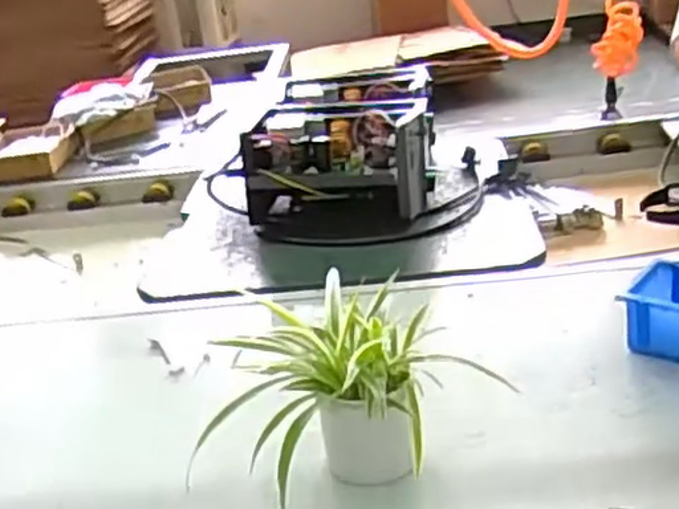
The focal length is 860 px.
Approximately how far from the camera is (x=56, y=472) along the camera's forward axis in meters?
0.888

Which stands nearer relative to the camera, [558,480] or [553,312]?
[558,480]

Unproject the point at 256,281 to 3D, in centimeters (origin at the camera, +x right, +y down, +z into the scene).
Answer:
(-12.1, 4.0, 125.4)

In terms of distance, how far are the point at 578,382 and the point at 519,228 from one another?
15.73 inches

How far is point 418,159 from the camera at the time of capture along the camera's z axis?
1315 mm

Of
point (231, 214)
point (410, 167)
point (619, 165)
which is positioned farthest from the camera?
point (619, 165)

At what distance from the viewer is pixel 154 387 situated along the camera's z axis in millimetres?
1019

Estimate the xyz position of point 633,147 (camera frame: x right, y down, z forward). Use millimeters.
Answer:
(567, -206, 1673)

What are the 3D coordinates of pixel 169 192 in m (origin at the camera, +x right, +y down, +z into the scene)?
(-0.346, -0.125, 1.745)

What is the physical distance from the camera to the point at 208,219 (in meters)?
1.450

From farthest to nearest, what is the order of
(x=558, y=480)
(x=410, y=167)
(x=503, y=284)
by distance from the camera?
(x=410, y=167), (x=503, y=284), (x=558, y=480)

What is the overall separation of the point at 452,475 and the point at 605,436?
0.515ft

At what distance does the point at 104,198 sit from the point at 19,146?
0.263 m

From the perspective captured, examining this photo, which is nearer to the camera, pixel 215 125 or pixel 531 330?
pixel 531 330

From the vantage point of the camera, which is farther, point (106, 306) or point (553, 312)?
point (106, 306)

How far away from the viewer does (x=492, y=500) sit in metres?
0.766

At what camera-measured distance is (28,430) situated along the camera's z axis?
978 millimetres

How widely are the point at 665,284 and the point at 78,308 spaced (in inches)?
37.40

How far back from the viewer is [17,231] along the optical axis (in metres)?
1.743

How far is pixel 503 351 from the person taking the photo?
982 millimetres

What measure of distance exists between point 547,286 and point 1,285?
0.998m

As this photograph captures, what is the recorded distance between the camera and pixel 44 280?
5.188 ft

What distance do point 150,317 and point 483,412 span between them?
47.9cm
